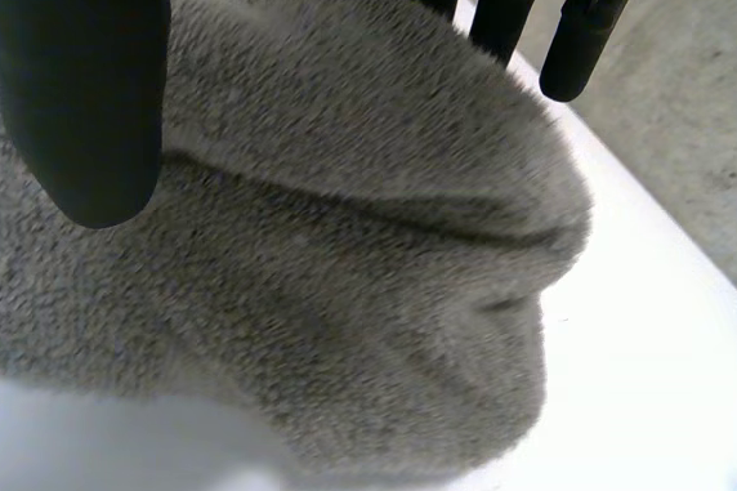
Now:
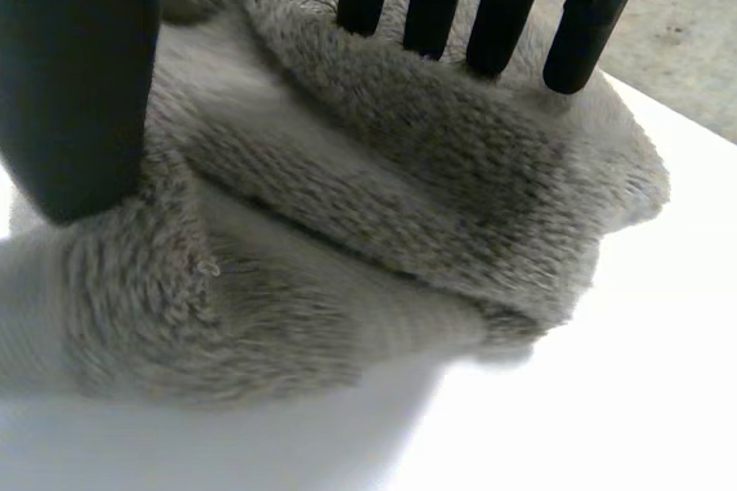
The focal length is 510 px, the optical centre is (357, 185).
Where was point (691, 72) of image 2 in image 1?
[733, 221]
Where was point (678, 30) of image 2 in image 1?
[733, 175]
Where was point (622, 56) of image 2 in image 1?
[670, 182]
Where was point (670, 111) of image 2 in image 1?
[698, 252]
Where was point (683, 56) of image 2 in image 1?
[730, 202]
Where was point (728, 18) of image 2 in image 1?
out of view
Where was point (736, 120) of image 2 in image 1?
out of view
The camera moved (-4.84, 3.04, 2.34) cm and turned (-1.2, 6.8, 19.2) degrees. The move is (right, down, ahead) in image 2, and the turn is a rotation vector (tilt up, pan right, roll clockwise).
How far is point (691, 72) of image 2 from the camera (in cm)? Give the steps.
In image 1: (733, 221)
Lens distortion: small
With the camera's turn undone = (733, 221) rotated by (1.2, -6.8, -19.2) degrees = (638, 101)
Disparity in x = 638 - 691 = -53 px
Pixels from centre = 638 - 357 = 281 px
Depth = (focal length × move right - pixels from centre × move ahead) / disparity = (510 × (-4.84) - 281 × 2.34) / (-53) = (-2468.4 - 657.54) / (-53) = -3125.94 / (-53) = 59.0 cm
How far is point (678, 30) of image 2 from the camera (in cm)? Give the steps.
In image 1: (733, 175)
Lens distortion: small
With the camera's turn undone = (733, 175) rotated by (1.2, -6.8, -19.2) degrees = (625, 61)
Disparity in x = 625 - 678 = -53 px
Pixels from centre = 625 - 357 = 268 px
Depth = (focal length × move right - pixels from centre × move ahead) / disparity = (510 × (-4.84) - 268 × 2.34) / (-53) = (-2468.4 - 627.12) / (-53) = -3095.52 / (-53) = 58.4 cm
